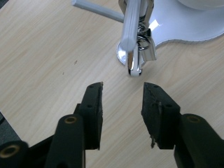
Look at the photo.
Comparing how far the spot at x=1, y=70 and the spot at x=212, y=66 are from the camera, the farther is the spot at x=1, y=70.
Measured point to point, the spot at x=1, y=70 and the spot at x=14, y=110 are 3.4 inches apart.
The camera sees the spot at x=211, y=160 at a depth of 1.9 inches.
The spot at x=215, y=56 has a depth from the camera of 10.5 inches.
